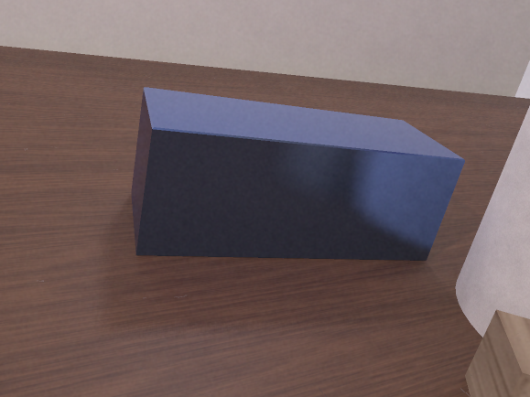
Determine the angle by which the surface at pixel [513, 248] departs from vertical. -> 0°.
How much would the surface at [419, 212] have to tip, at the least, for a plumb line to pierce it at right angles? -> 90°.
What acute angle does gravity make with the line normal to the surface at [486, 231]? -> 90°.
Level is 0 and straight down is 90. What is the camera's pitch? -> 25°.
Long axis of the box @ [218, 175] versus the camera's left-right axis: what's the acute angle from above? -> 16°.
